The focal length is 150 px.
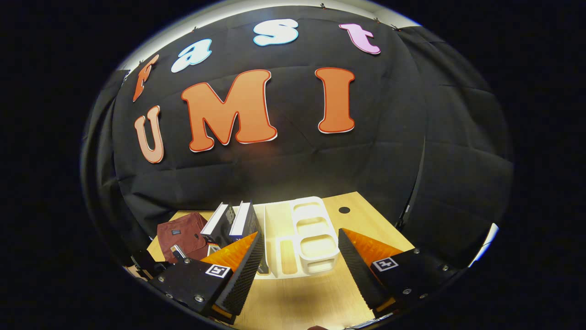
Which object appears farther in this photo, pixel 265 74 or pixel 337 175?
pixel 337 175

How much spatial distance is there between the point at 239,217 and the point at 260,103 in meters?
0.475

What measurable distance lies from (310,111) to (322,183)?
0.397 meters

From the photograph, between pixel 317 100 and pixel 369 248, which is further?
pixel 317 100

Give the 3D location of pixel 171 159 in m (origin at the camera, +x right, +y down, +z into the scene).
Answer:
(-0.587, -0.050, 0.526)

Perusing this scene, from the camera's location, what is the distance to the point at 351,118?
60.5 centimetres

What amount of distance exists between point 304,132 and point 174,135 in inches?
24.20

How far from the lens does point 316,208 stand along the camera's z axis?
1.479 feet

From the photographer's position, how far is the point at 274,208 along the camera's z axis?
0.459m

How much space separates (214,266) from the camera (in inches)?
2.58

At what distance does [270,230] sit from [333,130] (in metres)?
0.542

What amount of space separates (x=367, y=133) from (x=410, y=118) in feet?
1.116

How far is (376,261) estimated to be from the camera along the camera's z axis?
2.57 inches

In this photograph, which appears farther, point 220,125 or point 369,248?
point 220,125

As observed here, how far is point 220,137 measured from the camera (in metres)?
0.549

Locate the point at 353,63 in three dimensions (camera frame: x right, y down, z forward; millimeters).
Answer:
(284, -563, 476)

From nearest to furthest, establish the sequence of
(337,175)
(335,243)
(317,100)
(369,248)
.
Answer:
(369,248) → (335,243) → (317,100) → (337,175)

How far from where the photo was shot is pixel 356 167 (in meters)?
0.721

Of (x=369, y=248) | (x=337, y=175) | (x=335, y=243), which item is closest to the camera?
(x=369, y=248)

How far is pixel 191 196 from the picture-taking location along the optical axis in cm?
61.9

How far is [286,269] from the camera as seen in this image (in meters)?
0.360

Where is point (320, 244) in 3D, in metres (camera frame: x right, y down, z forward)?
(0.070, 0.226, 0.331)

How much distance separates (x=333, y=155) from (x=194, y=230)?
0.751 meters
